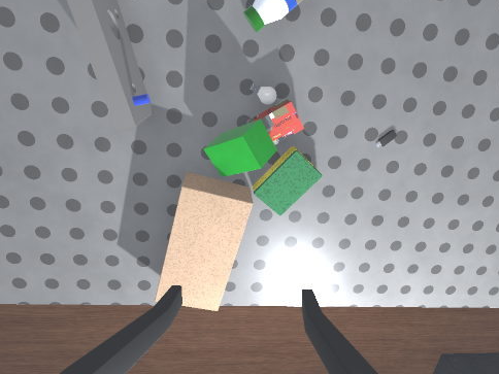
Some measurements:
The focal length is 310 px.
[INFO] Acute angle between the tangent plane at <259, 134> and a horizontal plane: 50 degrees
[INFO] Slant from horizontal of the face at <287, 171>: 0 degrees
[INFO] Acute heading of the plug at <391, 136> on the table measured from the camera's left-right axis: 39 degrees
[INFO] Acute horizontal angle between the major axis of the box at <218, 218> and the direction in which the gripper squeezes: 72 degrees
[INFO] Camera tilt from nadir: 22 degrees
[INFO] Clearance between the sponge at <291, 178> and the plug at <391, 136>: 4.1 inches
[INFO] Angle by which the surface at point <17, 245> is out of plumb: 90 degrees
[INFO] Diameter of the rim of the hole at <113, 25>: 1.3 inches
